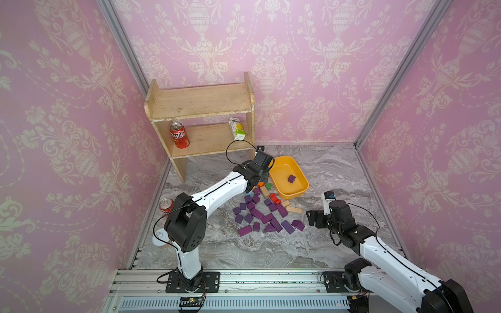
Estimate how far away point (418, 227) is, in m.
0.819
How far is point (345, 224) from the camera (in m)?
0.650
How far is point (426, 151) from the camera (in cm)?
78.2
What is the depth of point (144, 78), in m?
0.913
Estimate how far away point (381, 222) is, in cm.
90.9
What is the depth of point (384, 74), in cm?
91.1
